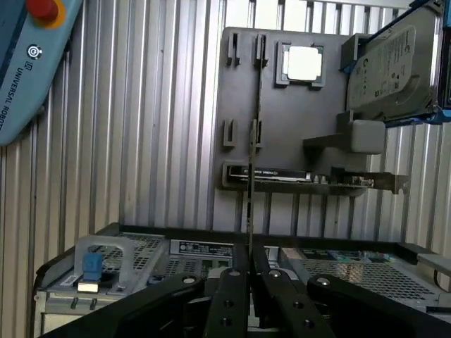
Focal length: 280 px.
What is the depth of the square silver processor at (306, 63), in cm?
36.8
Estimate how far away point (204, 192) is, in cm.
38.0
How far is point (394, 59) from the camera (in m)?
0.275
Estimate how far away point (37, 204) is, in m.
0.369
